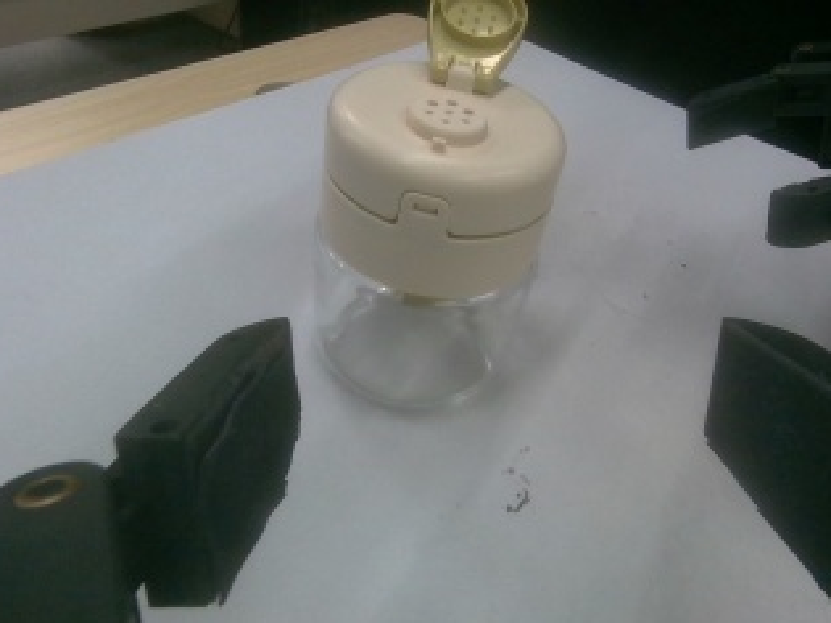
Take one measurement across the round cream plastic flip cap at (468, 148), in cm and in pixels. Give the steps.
Real size ≈ 7.2 cm
Opposite edges: (329, 138), (563, 156)
Apparent size = √((563 − 329)² + (156 − 138)²) = 235 px
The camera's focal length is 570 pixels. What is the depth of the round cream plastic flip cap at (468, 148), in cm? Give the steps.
Depth = focal length × real size ÷ apparent size = 570 × 7.2 ÷ 235 = 17.5 cm
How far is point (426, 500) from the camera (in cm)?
21.3
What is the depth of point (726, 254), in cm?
36.5
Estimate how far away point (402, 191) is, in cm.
16.3
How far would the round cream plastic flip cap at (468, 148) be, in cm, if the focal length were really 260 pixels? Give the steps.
Depth = focal length × real size ÷ apparent size = 260 × 7.2 ÷ 235 = 8.0 cm
